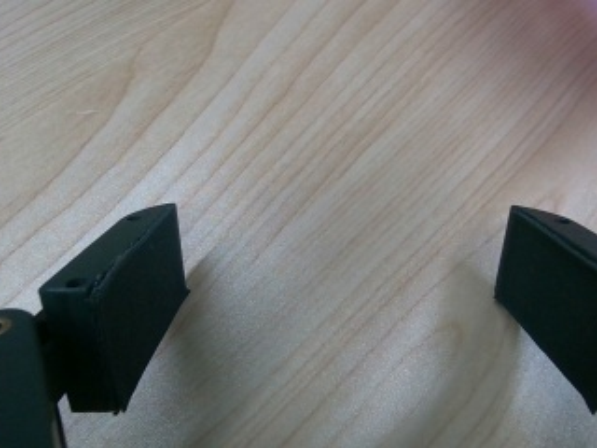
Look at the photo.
(1) Of point (291, 303) and point (148, 254), is the latter farther from the camera?
Solution: No.
(2) Which one is more distant from the lens: point (577, 206) or point (166, 310)?
Solution: Point (577, 206).
(3) Estimate how far from the lens point (465, 148) is.
Solution: 120 mm.
(4) What is the distance between the camera and point (204, 86)?
Solution: 132 mm.
(5) camera to point (66, 196) distance pls
Solution: 115 mm.
